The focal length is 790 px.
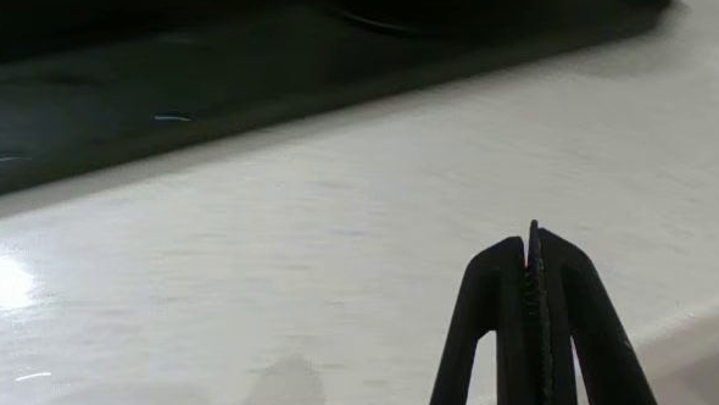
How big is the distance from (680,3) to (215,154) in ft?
0.903

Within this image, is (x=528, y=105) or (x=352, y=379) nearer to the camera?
(x=352, y=379)

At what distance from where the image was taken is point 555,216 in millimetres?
329

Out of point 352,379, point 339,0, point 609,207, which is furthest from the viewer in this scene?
point 339,0

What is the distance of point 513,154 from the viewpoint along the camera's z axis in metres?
0.352

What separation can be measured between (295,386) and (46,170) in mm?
142

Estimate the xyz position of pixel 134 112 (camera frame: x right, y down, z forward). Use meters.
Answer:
(-0.096, -0.037, 0.360)

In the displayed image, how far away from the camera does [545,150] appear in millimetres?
355

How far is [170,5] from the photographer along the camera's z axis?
399 mm

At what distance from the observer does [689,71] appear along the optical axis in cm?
39.6

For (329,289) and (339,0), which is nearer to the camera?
(329,289)

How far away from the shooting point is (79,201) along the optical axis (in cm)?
32.9

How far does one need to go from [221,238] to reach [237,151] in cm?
4.8

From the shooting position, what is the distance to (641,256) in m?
0.317

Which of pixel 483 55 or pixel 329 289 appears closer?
pixel 329 289

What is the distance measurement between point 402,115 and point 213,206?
0.098 m

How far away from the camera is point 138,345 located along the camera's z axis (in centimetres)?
28.5

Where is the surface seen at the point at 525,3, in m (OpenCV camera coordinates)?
(0.087, -0.103, 0.411)

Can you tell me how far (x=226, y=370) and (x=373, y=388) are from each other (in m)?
0.053

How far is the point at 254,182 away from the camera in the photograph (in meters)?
0.336

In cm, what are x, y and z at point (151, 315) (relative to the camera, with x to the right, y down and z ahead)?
(-7.5, 4.2, 29.3)

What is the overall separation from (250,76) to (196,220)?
86 millimetres

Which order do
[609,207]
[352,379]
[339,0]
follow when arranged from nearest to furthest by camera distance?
[352,379] → [609,207] → [339,0]
